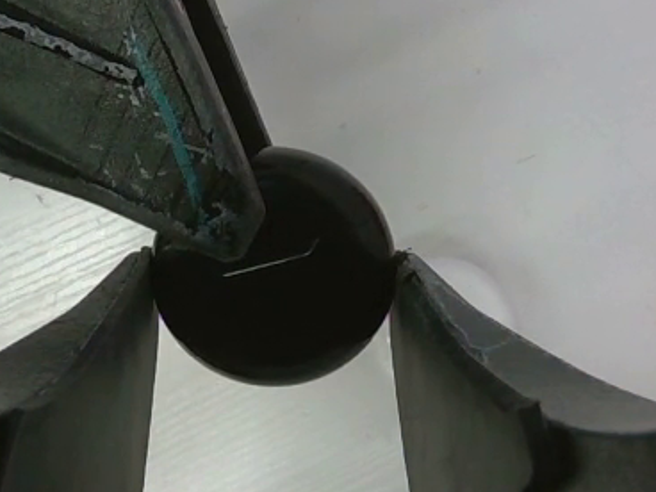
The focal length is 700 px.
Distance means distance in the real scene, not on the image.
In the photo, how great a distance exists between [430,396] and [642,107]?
0.693 ft

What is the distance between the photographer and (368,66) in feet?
0.89

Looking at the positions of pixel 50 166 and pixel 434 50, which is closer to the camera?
pixel 50 166

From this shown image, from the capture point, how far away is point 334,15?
0.28 meters

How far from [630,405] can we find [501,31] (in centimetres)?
22.7

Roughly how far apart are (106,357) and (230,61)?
0.07 meters

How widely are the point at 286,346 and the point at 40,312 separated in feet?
0.52

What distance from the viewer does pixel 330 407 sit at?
0.26m

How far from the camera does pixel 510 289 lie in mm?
261

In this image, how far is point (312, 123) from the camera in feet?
0.88

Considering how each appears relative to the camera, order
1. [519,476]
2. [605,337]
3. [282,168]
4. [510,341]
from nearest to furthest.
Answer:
[519,476]
[510,341]
[282,168]
[605,337]

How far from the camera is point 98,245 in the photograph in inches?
10.32

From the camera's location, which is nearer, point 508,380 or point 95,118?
point 508,380

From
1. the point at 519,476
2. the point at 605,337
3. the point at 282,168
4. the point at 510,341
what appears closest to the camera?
the point at 519,476

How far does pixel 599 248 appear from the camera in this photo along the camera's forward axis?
0.864ft

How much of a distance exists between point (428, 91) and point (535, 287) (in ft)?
0.28

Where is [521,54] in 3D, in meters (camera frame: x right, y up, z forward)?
(0.076, 0.076, 0.273)

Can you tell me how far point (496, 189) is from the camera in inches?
10.47

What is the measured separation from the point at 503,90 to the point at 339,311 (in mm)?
167

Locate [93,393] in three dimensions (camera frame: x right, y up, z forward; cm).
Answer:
(-2.8, -1.8, 8.4)

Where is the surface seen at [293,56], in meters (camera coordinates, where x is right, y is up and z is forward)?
(-0.014, 0.076, 0.273)

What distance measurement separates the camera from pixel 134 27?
10.8 cm

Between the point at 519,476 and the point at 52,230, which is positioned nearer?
the point at 519,476
